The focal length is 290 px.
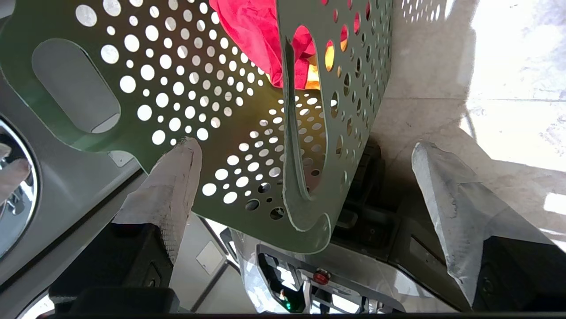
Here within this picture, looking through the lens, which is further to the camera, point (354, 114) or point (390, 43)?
point (390, 43)

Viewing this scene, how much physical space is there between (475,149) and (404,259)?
0.24 m

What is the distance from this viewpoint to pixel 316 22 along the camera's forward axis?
0.526ft

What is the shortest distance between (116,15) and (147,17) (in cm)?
3.8

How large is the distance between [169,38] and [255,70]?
0.584ft

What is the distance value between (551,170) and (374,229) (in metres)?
0.30

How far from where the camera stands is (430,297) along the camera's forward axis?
0.37 meters

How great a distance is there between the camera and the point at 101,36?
301 millimetres

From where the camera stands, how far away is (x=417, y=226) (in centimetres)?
41.8

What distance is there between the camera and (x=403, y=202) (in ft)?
1.78

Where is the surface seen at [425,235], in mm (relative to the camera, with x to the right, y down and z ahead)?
(209, 110, 414)

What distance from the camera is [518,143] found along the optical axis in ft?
1.43

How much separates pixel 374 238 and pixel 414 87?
9.90 inches

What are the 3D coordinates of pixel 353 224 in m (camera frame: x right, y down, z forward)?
(0.104, 0.094, 0.419)

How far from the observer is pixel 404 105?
488 mm

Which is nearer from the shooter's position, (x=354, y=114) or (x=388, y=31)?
(x=354, y=114)

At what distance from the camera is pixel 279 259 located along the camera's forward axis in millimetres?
579

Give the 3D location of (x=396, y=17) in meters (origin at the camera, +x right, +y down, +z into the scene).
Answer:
(0.166, -0.206, 0.411)

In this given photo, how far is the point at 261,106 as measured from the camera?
529mm

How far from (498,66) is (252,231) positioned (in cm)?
40.1

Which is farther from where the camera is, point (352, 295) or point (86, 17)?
point (352, 295)
